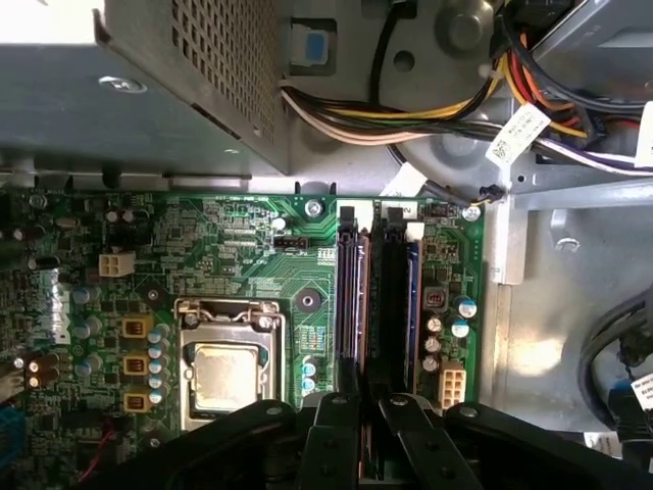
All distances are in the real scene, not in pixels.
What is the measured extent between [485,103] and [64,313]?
225 mm

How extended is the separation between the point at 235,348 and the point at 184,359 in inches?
1.00

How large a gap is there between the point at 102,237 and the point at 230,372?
3.50 inches

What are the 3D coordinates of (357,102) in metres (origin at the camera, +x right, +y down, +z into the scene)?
(0.014, -0.066, 0.180)

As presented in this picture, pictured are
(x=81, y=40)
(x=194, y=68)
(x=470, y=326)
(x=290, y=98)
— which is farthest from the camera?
(x=470, y=326)

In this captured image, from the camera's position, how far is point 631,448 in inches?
6.74

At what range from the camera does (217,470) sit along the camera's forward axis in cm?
8.7

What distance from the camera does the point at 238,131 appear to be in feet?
0.34

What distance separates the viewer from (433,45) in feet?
0.62

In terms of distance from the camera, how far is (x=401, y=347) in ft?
0.56

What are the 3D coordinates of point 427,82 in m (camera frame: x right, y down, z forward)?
(0.047, -0.079, 0.190)

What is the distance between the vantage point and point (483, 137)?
0.582 feet

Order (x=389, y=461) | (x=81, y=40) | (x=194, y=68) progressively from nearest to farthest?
(x=81, y=40) → (x=194, y=68) → (x=389, y=461)

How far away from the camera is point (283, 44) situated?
172 millimetres

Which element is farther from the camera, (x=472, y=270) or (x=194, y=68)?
(x=472, y=270)

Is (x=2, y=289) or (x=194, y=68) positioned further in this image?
(x=2, y=289)

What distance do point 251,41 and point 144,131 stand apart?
0.04 meters

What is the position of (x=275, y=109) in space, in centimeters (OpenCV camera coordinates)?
(-2.0, -5.5, 15.8)

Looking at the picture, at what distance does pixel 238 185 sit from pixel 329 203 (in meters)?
0.04

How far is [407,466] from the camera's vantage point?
0.08 m

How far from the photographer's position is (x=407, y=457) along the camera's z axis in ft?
0.27

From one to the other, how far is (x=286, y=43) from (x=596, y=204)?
142 mm
